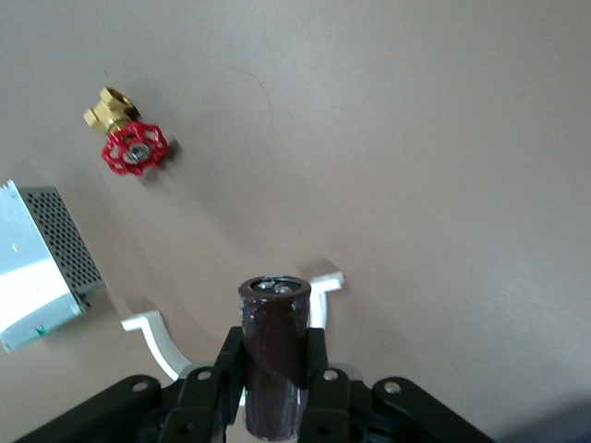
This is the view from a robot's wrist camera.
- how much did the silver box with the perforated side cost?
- Can't tell from the photo
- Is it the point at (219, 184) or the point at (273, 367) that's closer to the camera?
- The point at (273, 367) is closest.
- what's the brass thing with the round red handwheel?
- A valve
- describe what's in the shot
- A black gripper is at a dark brown cylinder with a curved white piece behind it, and a brass valve with a red handwheel and a perforated silver metal box lie on a plain greyish-beige surface.
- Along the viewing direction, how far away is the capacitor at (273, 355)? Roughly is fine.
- Around 5 inches.
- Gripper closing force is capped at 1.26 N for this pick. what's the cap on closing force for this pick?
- The closing force is capped at 1.26 N.
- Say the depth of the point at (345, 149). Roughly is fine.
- It's 11 inches away.
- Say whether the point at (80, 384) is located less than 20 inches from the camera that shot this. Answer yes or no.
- yes
